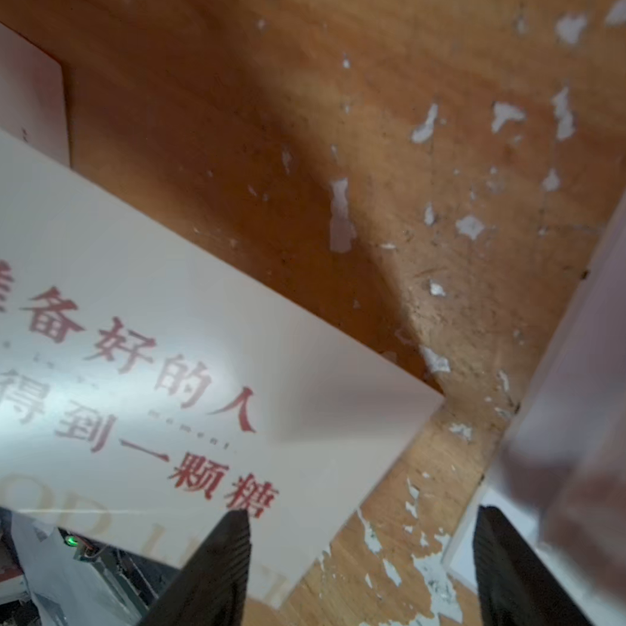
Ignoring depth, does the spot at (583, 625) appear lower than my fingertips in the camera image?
Yes.

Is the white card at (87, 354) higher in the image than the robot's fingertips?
Yes.

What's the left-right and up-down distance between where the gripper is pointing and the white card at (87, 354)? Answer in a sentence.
Getting the TCP in line with the white card at (87, 354) takes 0.066 meters to the left and 0.036 meters up.

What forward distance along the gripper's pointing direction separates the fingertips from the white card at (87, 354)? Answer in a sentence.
For the fingertips to be even with the white card at (87, 354), the arm must advance 0.017 meters.

